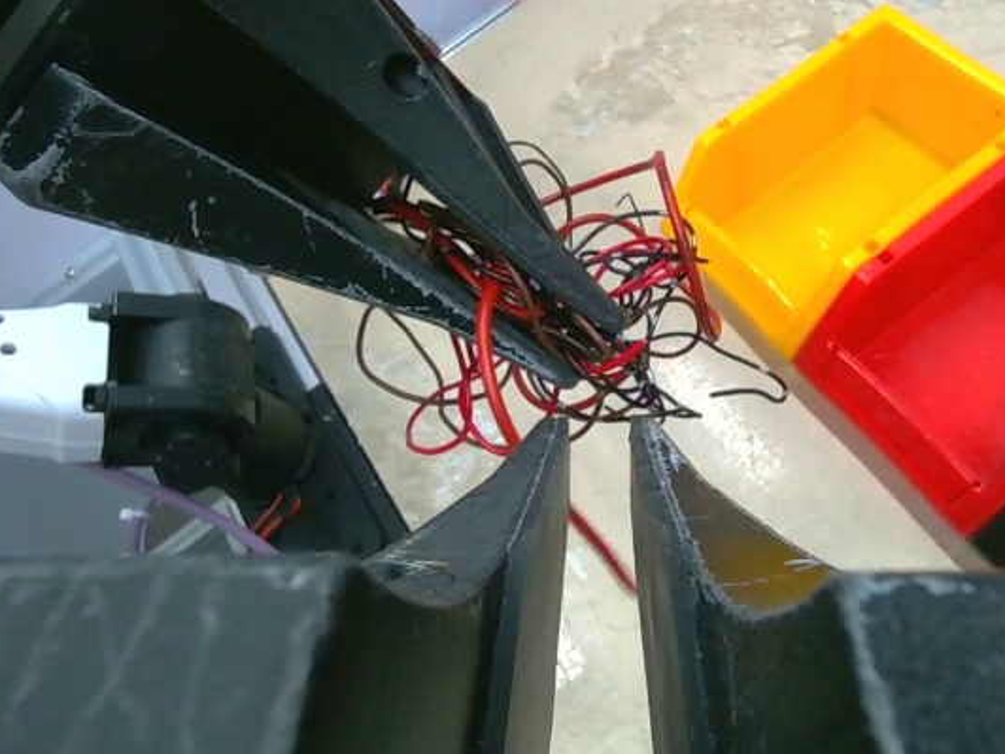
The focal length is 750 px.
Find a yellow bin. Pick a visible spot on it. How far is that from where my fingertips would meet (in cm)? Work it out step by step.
Where the fingertips would meet: at (595, 433), depth ≈ 14.9 cm
Yellow bin: at (820, 171), depth ≈ 48.0 cm
Ahead = object depth − fingertip depth = 48.0 − 14.9 = 33.1 cm
Right of the fingertips ≈ 14.3 cm
Down from the fingertips ≈ -13.0 cm
Distance = √(ahead² + right² + down²) = √(33.1² + 14.3² + (-13.0)²) = 38.3 cm
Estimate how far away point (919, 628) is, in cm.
3.3
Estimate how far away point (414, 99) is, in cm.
14.7
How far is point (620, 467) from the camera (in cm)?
42.8
